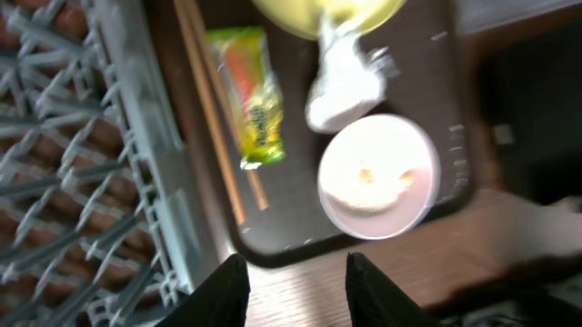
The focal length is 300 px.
### Which way to the snack wrapper at (239, 44) from the tool tip, left or right?
Left, that's it.

### Measure how far the yellow plate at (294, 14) sits above or below the gripper's centerline in the wrist view. Report lengths in centimetres.
Move 8 cm up.

### Along the tool's pointing axis, how far past the tip is the white bowl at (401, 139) (centimetres)?
Approximately 21 cm.

### Left or right: which way must the jaws travel to line up with the white bowl?
For the white bowl, it's right.

### Estimate the straight-line distance from the gripper tips to the brown tray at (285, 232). Report lengths in centimetres.
The brown tray is 23 cm away.

### camera to the snack wrapper at (239, 44) distance pls
Report lengths in centimetres.
That's 29 cm.

### How much reach is still needed along the approach axis to get level with the yellow plate (centimetres)?
About 26 cm.

